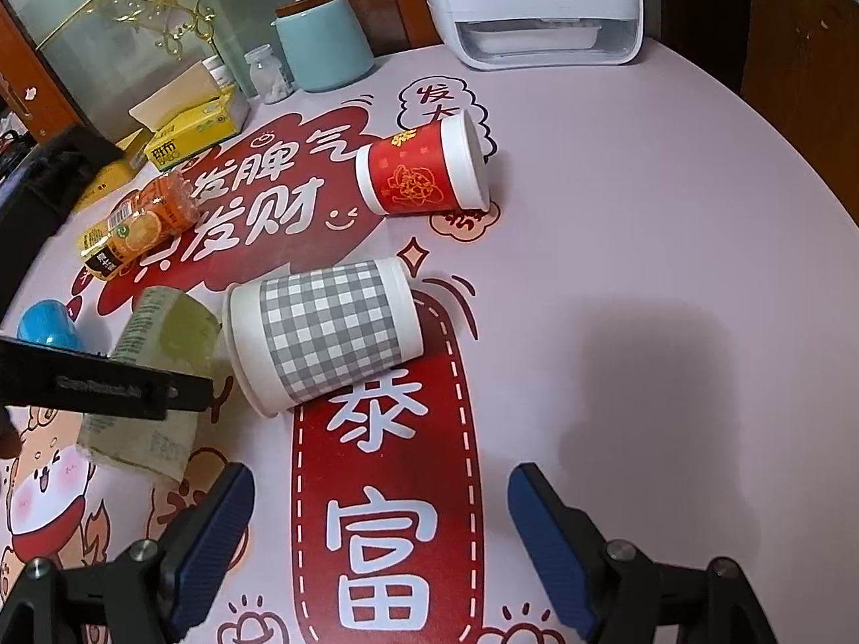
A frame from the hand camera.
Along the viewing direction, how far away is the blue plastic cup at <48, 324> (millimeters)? About 273 millimeters.
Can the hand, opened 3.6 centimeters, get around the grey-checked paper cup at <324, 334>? No.
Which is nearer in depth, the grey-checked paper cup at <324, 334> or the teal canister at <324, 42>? The grey-checked paper cup.
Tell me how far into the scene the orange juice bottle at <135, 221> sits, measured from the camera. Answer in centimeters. About 31.2 centimeters.
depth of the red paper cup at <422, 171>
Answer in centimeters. About 22.5 centimeters.
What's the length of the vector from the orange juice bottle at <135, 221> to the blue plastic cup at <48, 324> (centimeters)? About 12.6 centimeters.
